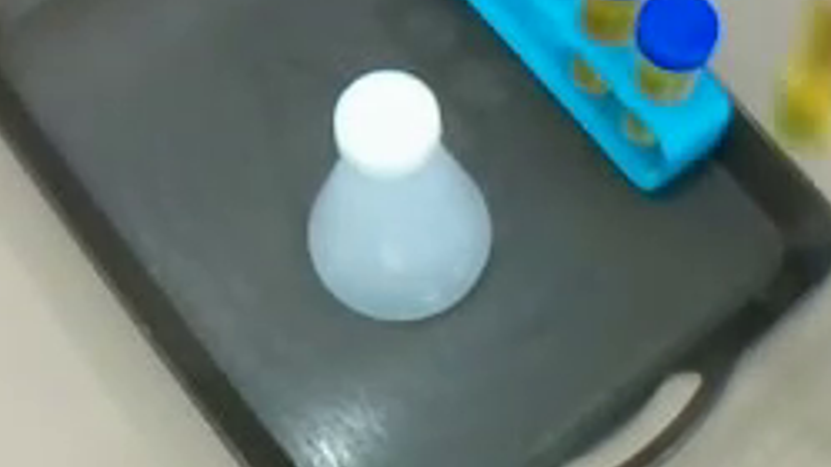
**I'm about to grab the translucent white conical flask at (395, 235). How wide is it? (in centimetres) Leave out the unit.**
7

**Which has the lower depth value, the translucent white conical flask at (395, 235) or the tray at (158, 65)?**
translucent white conical flask

